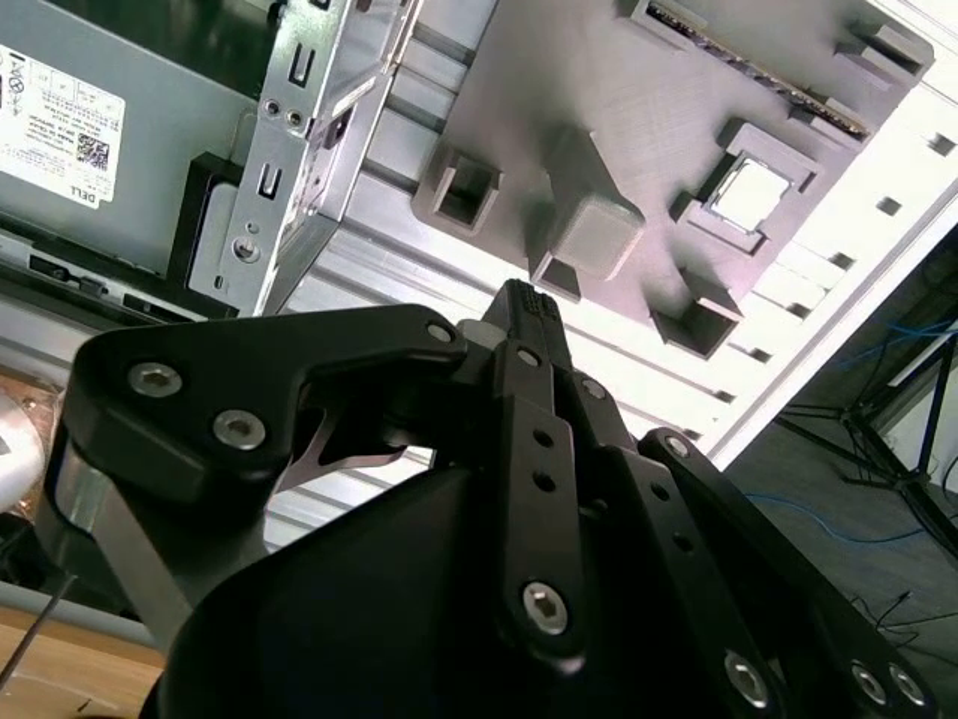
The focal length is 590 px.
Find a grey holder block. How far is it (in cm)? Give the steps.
Location: (713, 313)
Endpoints: (674, 343), (719, 286)
Apparent size = √((719 - 674)² + (343 - 286)²) = 73 px
True size ≈ 4.6 cm
Depth = focal length · true size / apparent size = 590 · 4.6 / 73 = 37.2 cm
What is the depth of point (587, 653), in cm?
6.3
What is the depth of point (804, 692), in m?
0.080
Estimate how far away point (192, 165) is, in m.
0.190
